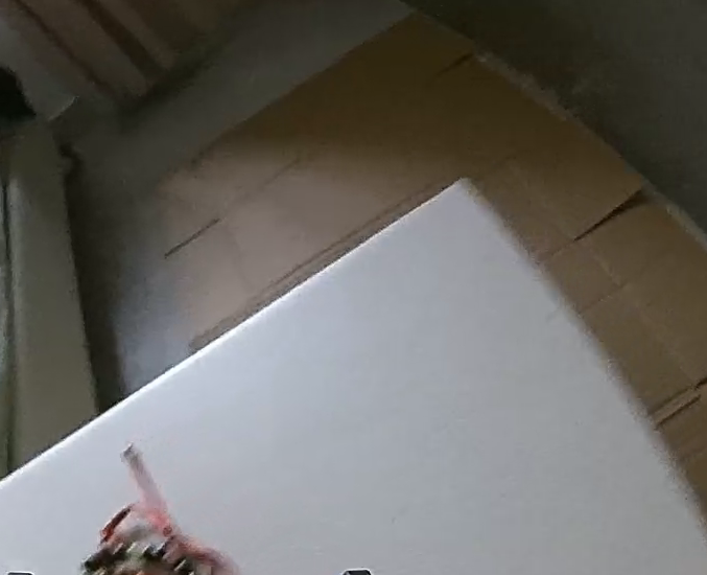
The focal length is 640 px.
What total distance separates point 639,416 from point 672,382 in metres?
0.511

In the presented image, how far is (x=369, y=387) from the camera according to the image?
0.812 feet

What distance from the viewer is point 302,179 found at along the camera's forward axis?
42.17 inches

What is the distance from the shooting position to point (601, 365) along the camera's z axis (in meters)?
0.211

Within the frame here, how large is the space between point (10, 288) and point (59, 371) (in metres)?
0.138

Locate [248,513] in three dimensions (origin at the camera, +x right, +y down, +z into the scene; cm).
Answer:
(-3.9, 8.7, 23.6)

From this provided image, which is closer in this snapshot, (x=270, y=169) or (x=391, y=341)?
(x=391, y=341)

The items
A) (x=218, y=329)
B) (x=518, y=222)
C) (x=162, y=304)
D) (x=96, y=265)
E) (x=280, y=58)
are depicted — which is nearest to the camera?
(x=518, y=222)

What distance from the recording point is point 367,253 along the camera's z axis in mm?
287

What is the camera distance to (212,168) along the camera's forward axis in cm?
120.7

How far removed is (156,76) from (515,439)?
145.7cm

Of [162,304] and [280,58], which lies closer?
[162,304]

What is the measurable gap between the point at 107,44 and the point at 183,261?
629 millimetres

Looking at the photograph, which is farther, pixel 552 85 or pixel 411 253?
pixel 552 85

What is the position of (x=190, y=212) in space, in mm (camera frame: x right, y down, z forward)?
(-292, -142, 1157)

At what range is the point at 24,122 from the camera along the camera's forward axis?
3.950 feet

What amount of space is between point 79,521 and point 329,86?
1063mm

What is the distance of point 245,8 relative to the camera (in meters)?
1.467

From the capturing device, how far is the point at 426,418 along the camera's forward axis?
22.9 cm

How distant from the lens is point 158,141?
1364 millimetres

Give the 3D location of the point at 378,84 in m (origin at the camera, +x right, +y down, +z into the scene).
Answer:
(0.060, -0.370, 1.140)

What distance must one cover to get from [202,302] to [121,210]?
1.316 feet

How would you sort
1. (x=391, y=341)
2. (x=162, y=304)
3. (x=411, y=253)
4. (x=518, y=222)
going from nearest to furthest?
(x=391, y=341), (x=411, y=253), (x=518, y=222), (x=162, y=304)
